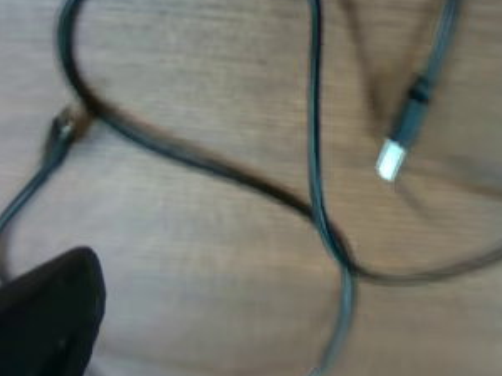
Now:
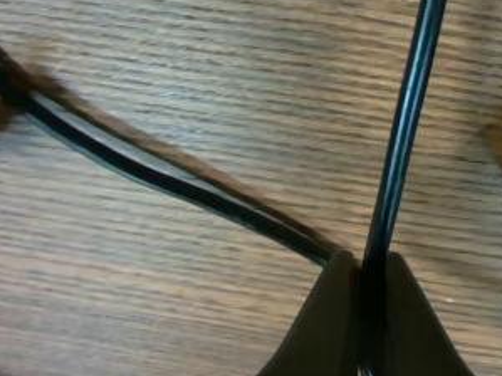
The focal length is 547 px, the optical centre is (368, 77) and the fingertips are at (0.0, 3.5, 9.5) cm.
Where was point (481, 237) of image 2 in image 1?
[368, 194]
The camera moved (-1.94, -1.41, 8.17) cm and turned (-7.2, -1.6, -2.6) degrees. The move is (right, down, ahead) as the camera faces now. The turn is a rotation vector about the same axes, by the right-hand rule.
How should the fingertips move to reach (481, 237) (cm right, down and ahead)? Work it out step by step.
Match in image 1: (368, 194)
Lens distortion: small
With the camera's turn undone = (368, 194) rotated by (7.2, 1.6, 2.6) degrees = (379, 124)
Parallax in y = 124 - 237 = -113 px
Pixels from centre = 124 - 77 = 47 px
Depth = (focal length * move down - pixels from centre * move ahead) / parallax = (547 * (-1.41) - 47 * 8.17) / (-113) = (-771.27 - 383.99) / (-113) = -1155.26 / (-113) = 10.2 cm
Right of the camera = (x - centre x) * depth / focal length = (481 - 368) * 10.2 / 547 = 2.1 cm
Down from the camera = (y - centre y) * depth / focal length = (237 - 77) * 10.2 / 547 = 3.0 cm
Offset = (right, down, depth) - fingertips = (2.1, 3.0, 10.2) - (0.0, 3.5, 9.5) = (2.1, -0.5, 0.7) cm
If I closed now, would that point be between the fingertips? maybe
